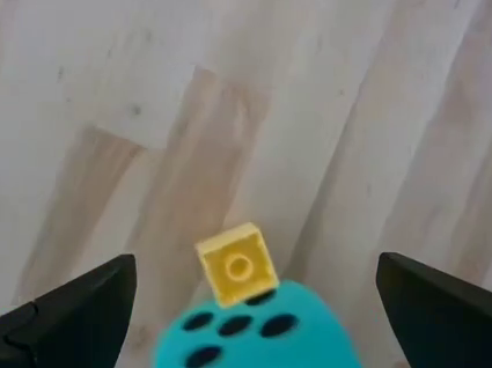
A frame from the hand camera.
For the tool tip to get to the die at (250, 355), move it 0.000 m to the left, 0.050 m down and 0.019 m forward.
The arm's lateral step to align the jaws with the small yellow block at (236, 265) is 0.005 m to the left.
From the lens, the small yellow block at (236, 265) is about 0.184 m away.
